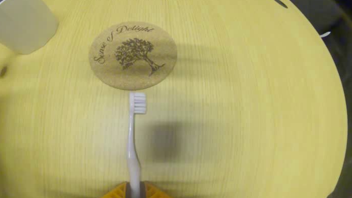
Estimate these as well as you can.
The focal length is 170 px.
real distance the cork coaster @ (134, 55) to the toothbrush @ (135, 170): 127 millimeters.
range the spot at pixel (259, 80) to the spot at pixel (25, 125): 276 millimeters.
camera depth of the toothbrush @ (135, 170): 129 millimeters.
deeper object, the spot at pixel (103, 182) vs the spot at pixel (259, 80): The spot at pixel (259, 80).
